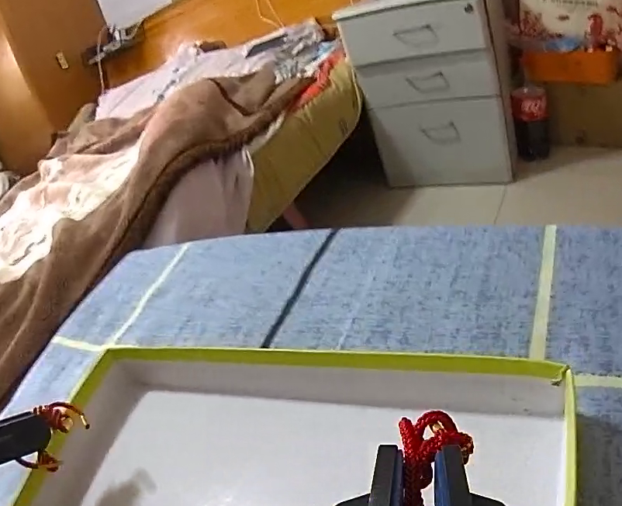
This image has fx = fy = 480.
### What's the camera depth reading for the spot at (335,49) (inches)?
55.6 inches.

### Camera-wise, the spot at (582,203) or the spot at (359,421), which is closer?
The spot at (359,421).

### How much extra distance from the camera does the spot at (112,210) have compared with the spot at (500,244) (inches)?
21.8 inches.

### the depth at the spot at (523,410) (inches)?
7.0 inches.

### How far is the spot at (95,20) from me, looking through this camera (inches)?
83.1 inches.

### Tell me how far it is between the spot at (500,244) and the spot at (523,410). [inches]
4.9 inches.

